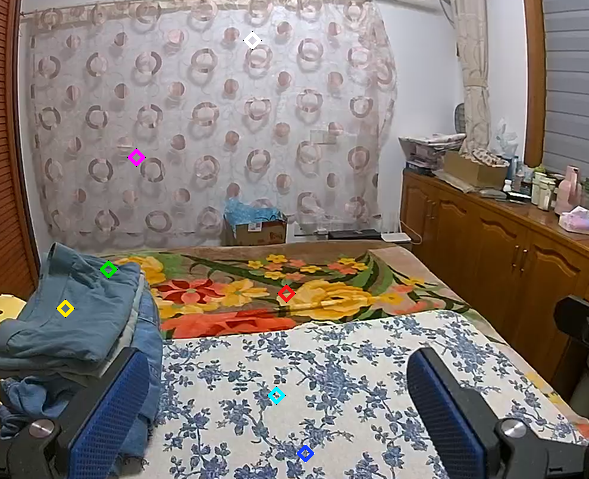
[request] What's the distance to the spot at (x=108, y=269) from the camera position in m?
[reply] around 0.44 metres
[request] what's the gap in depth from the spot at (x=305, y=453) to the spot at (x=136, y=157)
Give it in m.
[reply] around 1.59 metres
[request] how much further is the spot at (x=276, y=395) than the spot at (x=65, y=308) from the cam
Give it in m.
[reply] around 0.06 metres
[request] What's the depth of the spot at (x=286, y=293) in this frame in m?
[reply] around 1.21 metres
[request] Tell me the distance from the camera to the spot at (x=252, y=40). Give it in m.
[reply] around 1.88 metres
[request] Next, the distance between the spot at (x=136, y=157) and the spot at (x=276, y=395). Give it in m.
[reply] around 1.86 metres
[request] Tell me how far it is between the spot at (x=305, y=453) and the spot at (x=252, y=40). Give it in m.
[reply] around 2.07 metres
